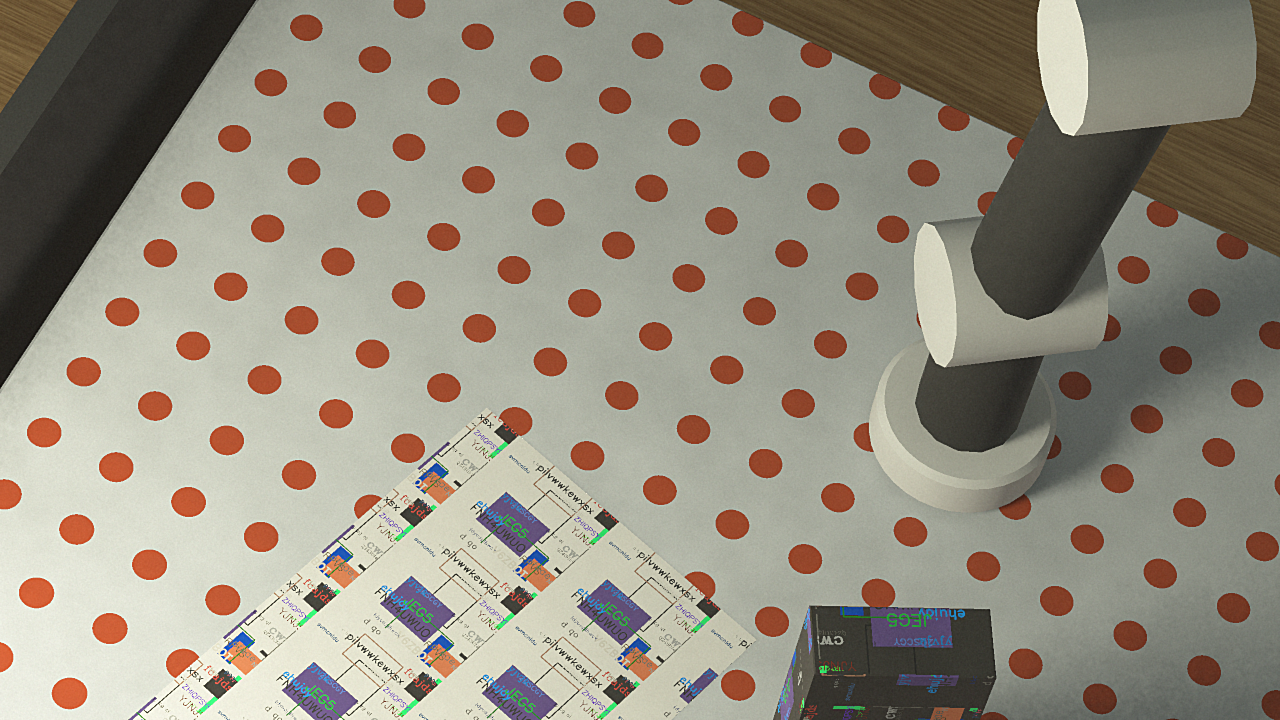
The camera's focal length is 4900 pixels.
[request] Please determine whether the spot at pixel [1031, 96] is closer to the camera than the spot at pixel [551, 506].
[reply] no
[request] Tell me the distance from the viewpoint to the spot at pixel [1011, 392].
[reply] Roughly 2.76 m from the viewpoint.
[request] How much distance separates the camera from the spot at pixel [30, 254]?
[reply] Looks like 2.83 m.
